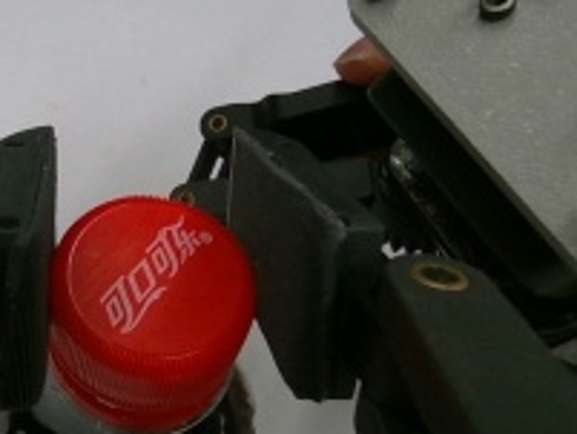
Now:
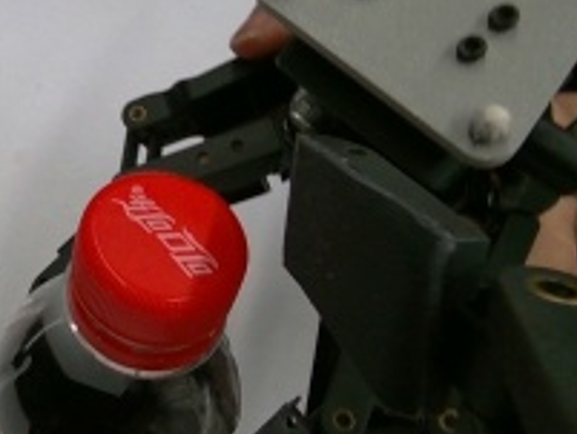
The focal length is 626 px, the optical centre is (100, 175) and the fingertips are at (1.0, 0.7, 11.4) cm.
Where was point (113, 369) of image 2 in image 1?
[93, 426]
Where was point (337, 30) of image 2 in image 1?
[439, 64]
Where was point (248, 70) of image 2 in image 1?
[352, 96]
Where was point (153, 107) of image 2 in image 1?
[236, 119]
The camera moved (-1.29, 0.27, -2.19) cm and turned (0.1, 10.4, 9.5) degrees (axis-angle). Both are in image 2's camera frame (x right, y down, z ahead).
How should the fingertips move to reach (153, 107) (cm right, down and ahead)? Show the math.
In image 1: (236, 119)
Lens distortion: small
Without the rotation = (236, 119) rotated by (-0.1, -10.4, -9.5) degrees = (110, 109)
Shift in x = 110 - 153 = -43 px
Pixels from centre = 110 - 100 = 10 px
Depth = (focal length · move right - pixels from centre · move ahead) / shift = (626 · (-1.29) - 10 · (-2.19)) / (-43) = (-807.54 - (-21.9)) / (-43) = -785.64 / (-43) = 18.3 cm
Right of the camera = (x - centre x) · depth / focal length = (153 - 100) · 18.3 / 626 = 1.5 cm
Down from the camera = (y - centre y) · depth / focal length = (107 - 175) · 18.3 / 626 = -2.0 cm
From the fingertips = (right, down, depth) - fingertips = (1.5, -2.0, 18.3) - (1.0, 0.7, 11.4) = (0.5, -2.7, 6.9) cm
Between the fingers? no
